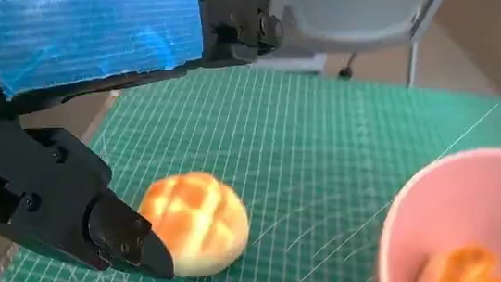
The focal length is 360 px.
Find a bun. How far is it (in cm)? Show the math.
Pixel: (196, 223)
Endpoints: (172, 175), (226, 267)
Size in pixels = sqrt((226 - 172)**2 + (267 - 175)**2) = 107 px
Real size ~ 7.3 cm
Depth = focal length * real size / size in pixels = 360 * 7.3 / 107 = 24.6 cm
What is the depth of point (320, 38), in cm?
100.1
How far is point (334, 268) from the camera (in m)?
0.257
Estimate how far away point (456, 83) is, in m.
1.593
